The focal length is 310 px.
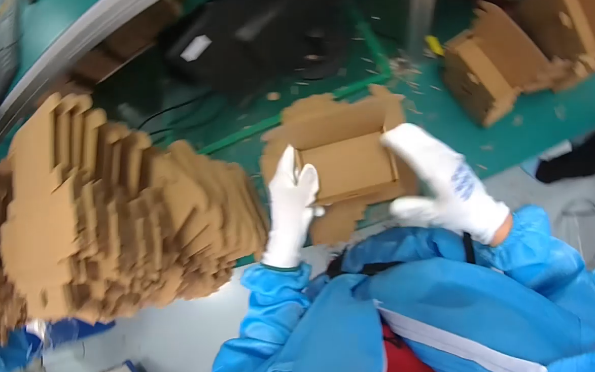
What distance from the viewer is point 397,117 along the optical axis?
598mm

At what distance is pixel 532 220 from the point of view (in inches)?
12.25

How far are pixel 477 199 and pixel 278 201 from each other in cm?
25.4

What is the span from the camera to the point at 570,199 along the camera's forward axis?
1.093 meters

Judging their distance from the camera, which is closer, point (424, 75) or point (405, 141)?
point (405, 141)

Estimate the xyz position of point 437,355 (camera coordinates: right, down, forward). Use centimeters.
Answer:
(9.6, 12.4, 18.4)

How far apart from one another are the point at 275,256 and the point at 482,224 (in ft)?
0.855

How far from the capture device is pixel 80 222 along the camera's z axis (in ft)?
0.890

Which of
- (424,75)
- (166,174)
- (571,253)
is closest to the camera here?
(571,253)

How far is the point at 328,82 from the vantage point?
70.1cm

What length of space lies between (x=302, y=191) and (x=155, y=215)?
8.28 inches

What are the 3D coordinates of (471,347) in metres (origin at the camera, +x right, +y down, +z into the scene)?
(0.119, 0.118, 0.175)

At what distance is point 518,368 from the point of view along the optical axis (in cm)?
14.8

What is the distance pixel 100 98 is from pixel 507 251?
130.4cm

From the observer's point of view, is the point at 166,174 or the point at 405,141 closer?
the point at 405,141

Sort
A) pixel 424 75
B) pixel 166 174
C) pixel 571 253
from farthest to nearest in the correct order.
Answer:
pixel 424 75, pixel 166 174, pixel 571 253

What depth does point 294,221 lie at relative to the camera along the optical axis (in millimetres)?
405

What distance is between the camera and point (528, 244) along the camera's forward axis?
29.5 centimetres

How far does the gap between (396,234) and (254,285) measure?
248 millimetres

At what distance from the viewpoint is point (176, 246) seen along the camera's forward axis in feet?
1.553

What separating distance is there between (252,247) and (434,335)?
40.7 cm

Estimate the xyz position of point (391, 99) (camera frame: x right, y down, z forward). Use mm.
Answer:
(189, -174, 598)
